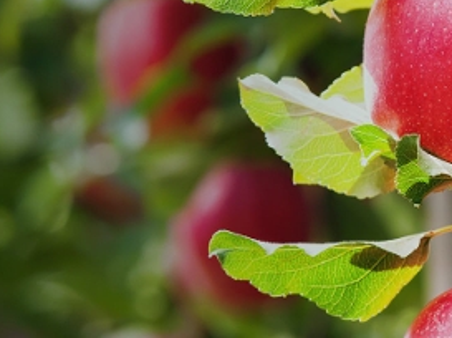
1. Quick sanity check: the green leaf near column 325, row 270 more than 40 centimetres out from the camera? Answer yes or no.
yes
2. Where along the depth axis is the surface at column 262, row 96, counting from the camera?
Around 79.4 centimetres.
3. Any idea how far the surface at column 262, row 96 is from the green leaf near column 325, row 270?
7.6 centimetres or so.
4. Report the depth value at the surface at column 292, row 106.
Estimated at 79.1 centimetres.
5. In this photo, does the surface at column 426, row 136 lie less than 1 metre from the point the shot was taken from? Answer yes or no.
yes
